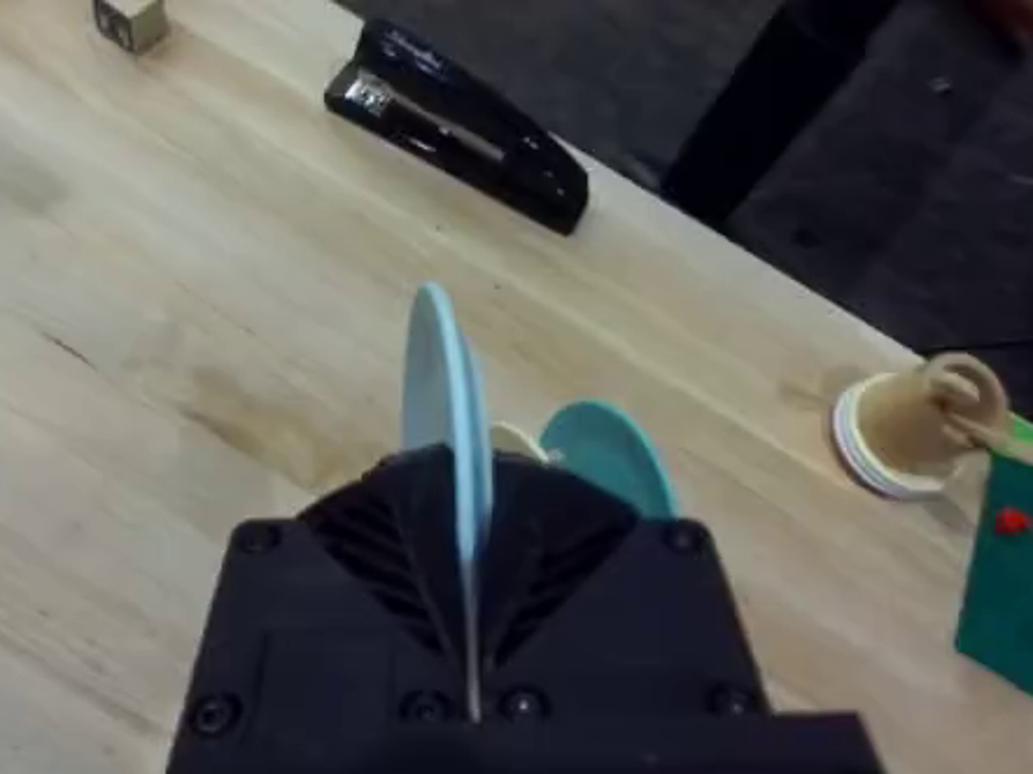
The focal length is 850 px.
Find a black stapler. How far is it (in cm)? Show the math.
Pixel: (399, 92)
Opposite edges: (445, 169), (488, 90)
Apparent size = sqrt((488 - 445)^2 + (169 - 90)^2) = 90 px
Real size ≈ 5.7 cm
Distance = focal length * real size / apparent size = 850 * 5.7 / 90 = 53.8 cm
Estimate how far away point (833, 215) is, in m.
1.88
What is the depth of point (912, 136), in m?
2.07
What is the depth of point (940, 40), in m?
2.28
